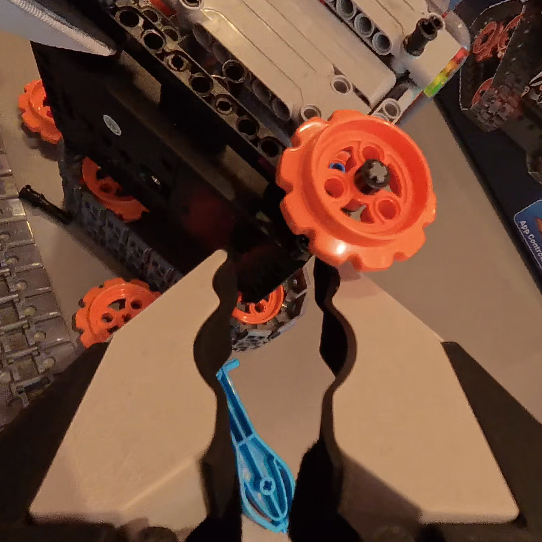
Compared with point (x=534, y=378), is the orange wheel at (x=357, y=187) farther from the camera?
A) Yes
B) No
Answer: B
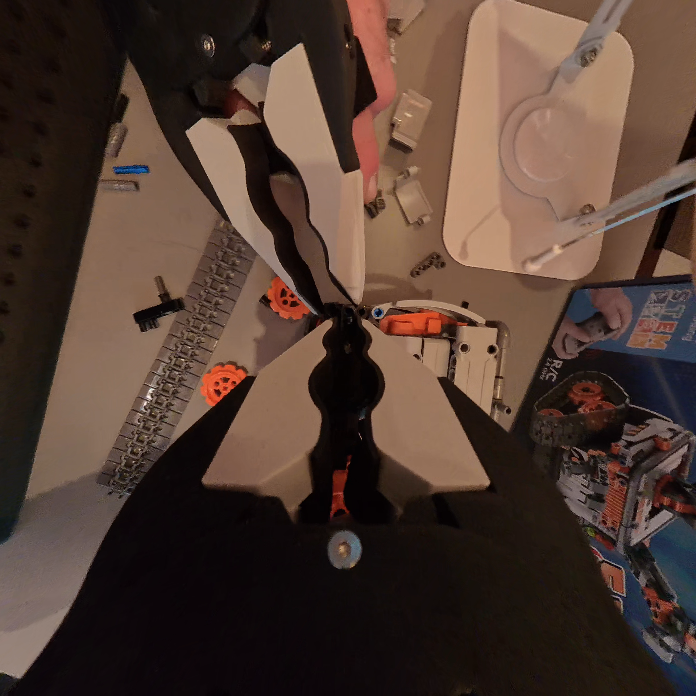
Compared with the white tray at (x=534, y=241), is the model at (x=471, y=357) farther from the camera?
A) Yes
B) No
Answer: B
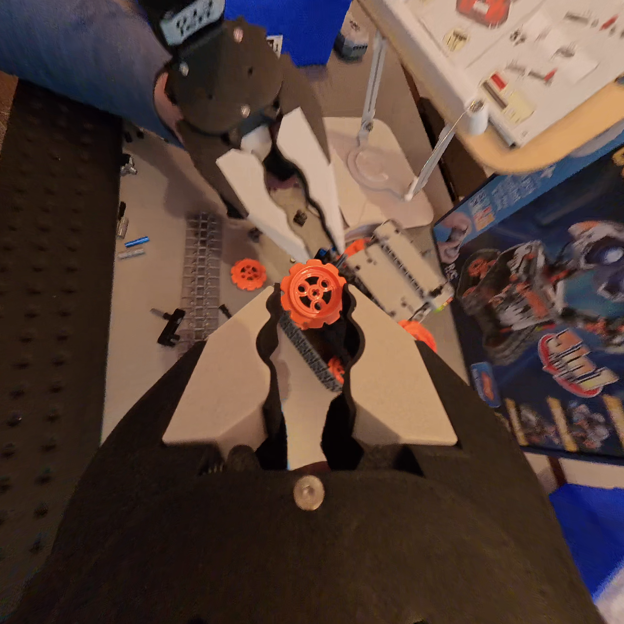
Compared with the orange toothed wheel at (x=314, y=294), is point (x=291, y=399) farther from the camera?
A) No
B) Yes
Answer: B
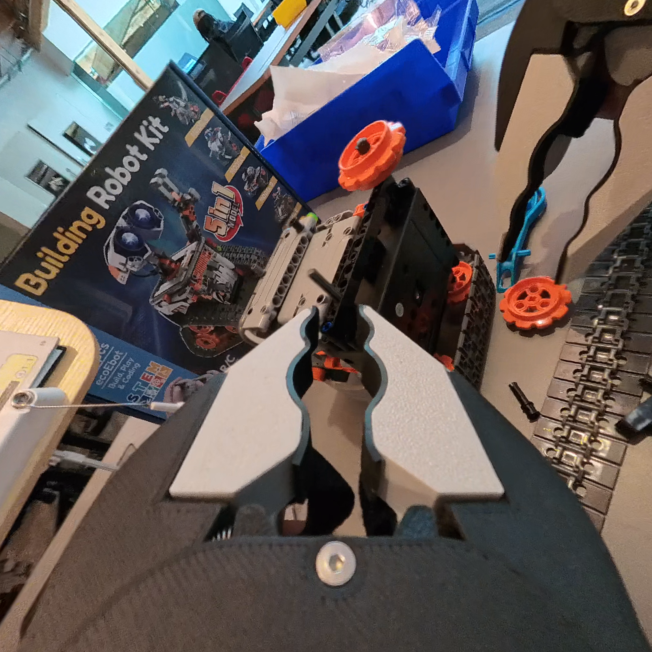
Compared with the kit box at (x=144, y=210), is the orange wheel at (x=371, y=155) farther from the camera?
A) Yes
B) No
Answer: B
